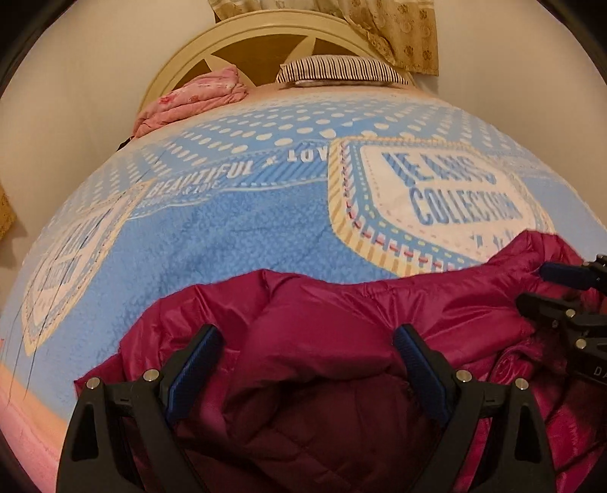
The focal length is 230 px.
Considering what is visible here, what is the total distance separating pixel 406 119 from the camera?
40.4 centimetres

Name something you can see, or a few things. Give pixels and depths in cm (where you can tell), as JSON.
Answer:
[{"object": "folded pink quilt", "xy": [194, 99], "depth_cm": 70.7}, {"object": "striped pillow", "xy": [342, 70], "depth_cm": 78.8}, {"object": "large magenta puffer jacket", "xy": [326, 303], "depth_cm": 11.0}, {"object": "blue printed bedspread", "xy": [235, 228], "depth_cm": 19.4}, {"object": "cream headboard", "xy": [182, 61]}]

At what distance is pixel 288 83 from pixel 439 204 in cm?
102.9

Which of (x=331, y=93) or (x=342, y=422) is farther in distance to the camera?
(x=331, y=93)

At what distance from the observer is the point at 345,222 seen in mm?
187

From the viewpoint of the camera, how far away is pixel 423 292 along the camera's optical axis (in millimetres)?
115

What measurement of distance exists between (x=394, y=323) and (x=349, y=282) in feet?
0.15

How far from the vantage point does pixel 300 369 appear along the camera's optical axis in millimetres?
83

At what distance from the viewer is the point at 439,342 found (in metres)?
0.10

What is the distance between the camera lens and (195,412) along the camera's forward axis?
7.7 centimetres

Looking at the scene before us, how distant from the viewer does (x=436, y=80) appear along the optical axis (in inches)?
39.97

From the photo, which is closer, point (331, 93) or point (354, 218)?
point (354, 218)

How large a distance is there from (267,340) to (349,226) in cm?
12.1

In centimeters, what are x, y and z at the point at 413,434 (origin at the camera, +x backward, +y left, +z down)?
(-6.9, -4.4, 7.1)

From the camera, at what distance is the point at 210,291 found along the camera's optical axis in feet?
0.41

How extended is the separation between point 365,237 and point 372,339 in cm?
9.5

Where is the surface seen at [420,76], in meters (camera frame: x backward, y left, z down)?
(-1.012, -0.743, -1.188)

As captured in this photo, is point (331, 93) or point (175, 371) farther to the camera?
point (331, 93)
